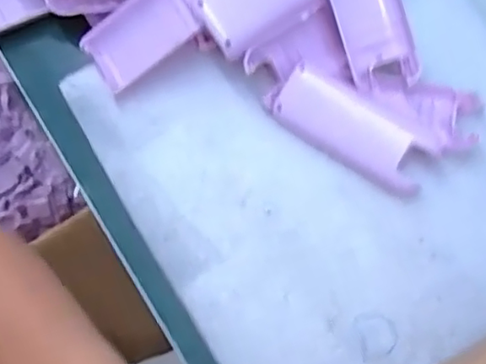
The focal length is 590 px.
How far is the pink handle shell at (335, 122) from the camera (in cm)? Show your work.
Edges: (272, 103), (416, 190)
True span ~ 10.5 cm
Apparent span = sqrt((416 - 272)**2 + (190 - 103)**2) = 168 px
Distance = focal length * true span / apparent span = 590 * 10.5 / 168 = 36.9 cm
